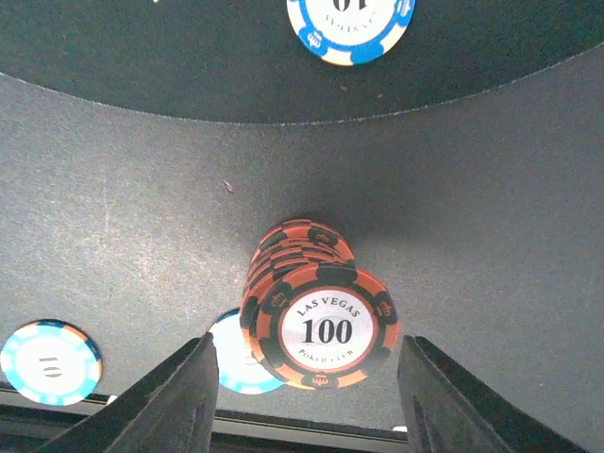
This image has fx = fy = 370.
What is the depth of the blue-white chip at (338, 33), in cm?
11.4
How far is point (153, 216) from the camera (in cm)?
13.8
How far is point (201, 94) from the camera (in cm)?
12.4
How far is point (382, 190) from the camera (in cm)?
13.6
